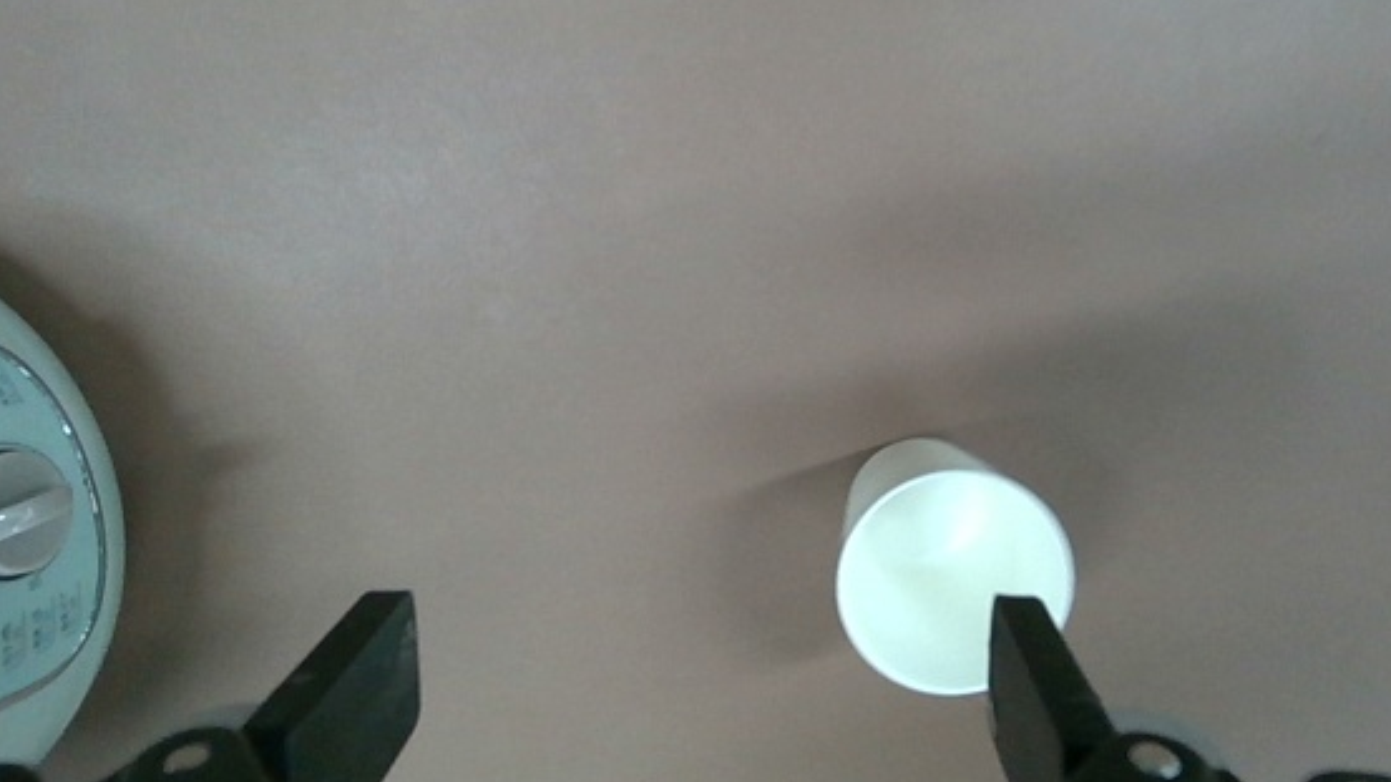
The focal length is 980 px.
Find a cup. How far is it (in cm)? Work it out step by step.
Location: (944, 534)
Edge pixels: (887, 677), (1003, 474)
Apparent size = √((1003 − 887)² + (677 − 474)²) = 234 px
Physical size ≈ 7.8 cm
Distance from the camera = focal length × physical size ÷ apparent size = 980 × 7.8 ÷ 234 = 32.7 cm
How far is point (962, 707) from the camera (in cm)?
41.2
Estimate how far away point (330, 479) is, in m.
0.39
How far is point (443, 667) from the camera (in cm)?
40.1
